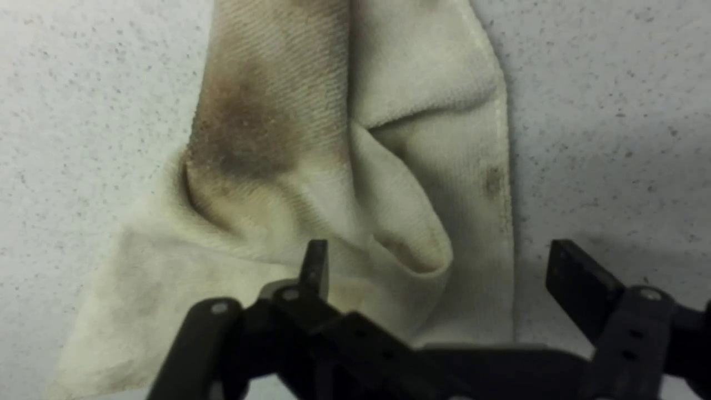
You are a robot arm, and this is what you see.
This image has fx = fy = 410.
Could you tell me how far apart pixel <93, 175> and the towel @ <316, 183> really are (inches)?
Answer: 5
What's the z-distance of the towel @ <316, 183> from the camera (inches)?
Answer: 7
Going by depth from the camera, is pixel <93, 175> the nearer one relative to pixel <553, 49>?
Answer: no
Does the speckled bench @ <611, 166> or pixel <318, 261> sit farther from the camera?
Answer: speckled bench @ <611, 166>
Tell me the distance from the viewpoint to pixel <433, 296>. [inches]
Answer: 7
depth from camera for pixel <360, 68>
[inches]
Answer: 7
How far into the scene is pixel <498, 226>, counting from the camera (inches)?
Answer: 7
